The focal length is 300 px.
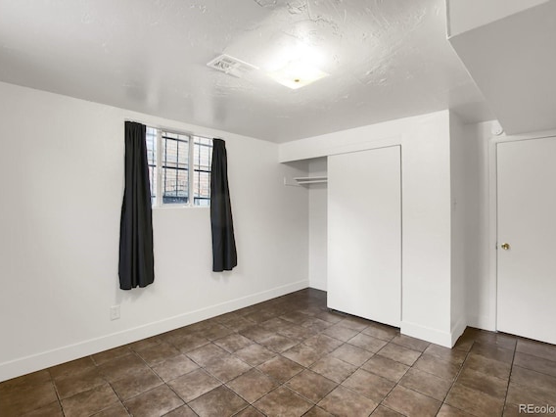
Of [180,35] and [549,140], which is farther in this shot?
[549,140]

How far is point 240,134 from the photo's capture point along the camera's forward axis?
420 cm

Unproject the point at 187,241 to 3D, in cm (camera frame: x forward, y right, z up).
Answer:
(364, -111, -40)

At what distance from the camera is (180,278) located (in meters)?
3.56

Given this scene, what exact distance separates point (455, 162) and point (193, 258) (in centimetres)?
318

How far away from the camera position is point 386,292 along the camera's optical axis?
11.9 ft

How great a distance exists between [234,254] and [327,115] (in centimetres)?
208

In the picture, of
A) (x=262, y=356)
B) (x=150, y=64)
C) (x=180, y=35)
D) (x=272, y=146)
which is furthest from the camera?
(x=272, y=146)

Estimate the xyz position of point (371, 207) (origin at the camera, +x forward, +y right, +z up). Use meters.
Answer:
(3.74, 1.15, 0.02)

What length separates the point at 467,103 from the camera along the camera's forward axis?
9.61 feet

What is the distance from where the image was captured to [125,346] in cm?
305

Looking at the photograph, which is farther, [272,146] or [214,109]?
[272,146]

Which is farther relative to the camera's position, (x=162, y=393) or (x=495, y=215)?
(x=495, y=215)

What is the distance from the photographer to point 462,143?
3.57 m

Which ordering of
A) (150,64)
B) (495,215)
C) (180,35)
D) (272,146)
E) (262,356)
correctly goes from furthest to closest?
(272,146) > (495,215) > (262,356) > (150,64) > (180,35)

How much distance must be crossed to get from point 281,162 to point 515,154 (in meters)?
2.92

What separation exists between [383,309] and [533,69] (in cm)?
280

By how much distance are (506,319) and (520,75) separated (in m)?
2.84

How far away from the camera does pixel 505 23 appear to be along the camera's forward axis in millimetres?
1209

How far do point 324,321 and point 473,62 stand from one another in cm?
311

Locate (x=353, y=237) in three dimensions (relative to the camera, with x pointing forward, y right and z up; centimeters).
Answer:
(391, 97, -37)

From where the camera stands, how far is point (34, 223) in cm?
256

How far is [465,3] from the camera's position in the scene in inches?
48.3
